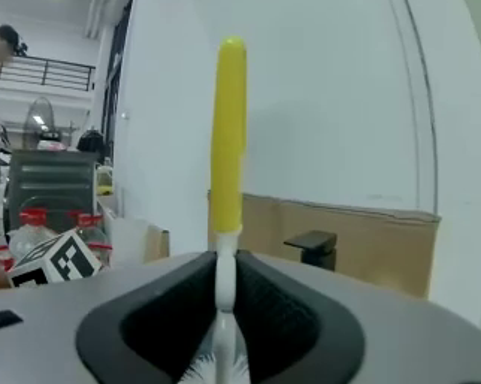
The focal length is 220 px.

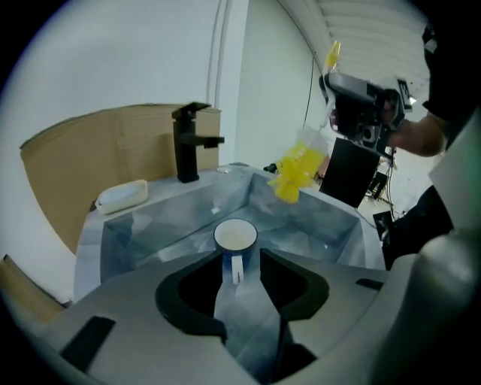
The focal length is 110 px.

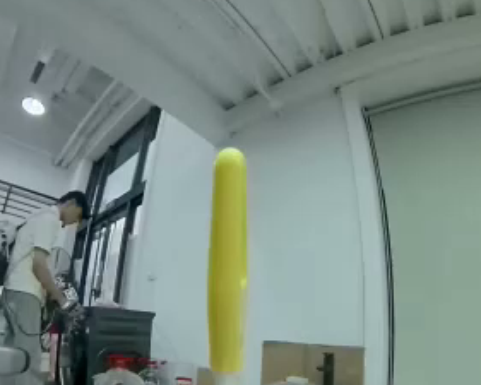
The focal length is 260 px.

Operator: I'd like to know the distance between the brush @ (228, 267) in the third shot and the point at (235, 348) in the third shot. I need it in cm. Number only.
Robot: 3.4
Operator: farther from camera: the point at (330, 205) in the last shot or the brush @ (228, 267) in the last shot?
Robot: point at (330, 205) in the last shot
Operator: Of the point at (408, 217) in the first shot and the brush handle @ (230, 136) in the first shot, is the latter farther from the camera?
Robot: no
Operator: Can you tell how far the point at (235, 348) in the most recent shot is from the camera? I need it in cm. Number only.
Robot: 9.0
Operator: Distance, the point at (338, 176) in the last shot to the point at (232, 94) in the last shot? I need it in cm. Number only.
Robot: 123.9
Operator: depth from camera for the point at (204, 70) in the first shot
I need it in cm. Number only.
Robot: 78.0
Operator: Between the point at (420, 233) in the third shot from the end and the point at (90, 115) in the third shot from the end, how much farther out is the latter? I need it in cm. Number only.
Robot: 425.0
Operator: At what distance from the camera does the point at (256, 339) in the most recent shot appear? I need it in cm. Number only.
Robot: 142.9
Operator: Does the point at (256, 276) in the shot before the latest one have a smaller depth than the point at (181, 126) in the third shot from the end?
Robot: yes
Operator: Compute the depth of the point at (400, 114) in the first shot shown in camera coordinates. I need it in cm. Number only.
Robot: 33.2
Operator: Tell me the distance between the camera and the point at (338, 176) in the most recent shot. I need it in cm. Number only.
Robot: 161.3
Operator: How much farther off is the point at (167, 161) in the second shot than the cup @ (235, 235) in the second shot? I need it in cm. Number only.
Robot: 10.2
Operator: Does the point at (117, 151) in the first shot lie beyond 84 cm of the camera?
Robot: yes
